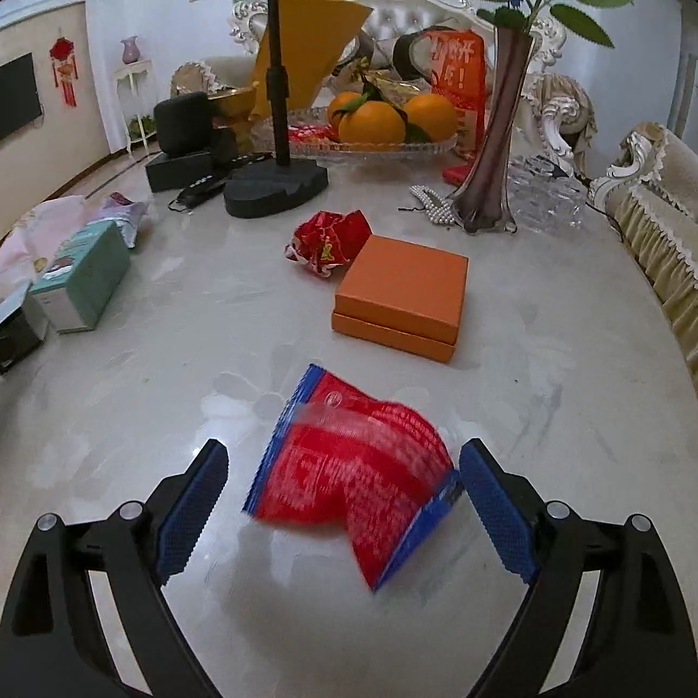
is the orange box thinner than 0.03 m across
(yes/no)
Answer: No
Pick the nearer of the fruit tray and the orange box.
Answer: The orange box
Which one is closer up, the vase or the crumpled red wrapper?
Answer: The crumpled red wrapper
